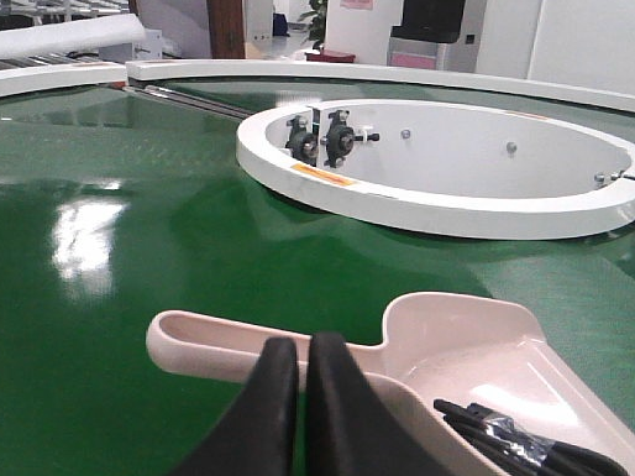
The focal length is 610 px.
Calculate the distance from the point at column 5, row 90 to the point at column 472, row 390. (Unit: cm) Close to 99.5 centimeters.
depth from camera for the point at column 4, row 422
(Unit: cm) The camera is 33.8 centimeters from the point at column 4, row 422.
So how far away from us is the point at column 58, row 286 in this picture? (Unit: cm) Depth: 47.8 centimeters.
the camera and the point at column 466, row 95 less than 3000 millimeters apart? yes
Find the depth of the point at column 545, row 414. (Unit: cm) Around 38.1 centimeters.
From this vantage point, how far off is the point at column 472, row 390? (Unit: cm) Around 39.5 centimeters.
